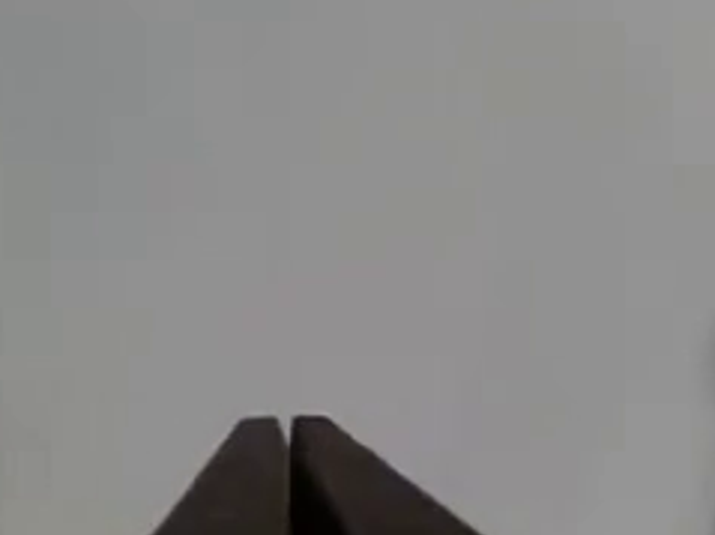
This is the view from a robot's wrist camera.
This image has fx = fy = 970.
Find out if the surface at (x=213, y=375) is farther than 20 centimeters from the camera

yes

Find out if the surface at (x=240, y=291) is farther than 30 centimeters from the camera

yes

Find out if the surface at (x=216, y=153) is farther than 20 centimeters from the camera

yes

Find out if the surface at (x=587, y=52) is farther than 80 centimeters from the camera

no

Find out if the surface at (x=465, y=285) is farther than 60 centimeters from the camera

no

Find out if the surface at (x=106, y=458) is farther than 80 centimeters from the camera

no

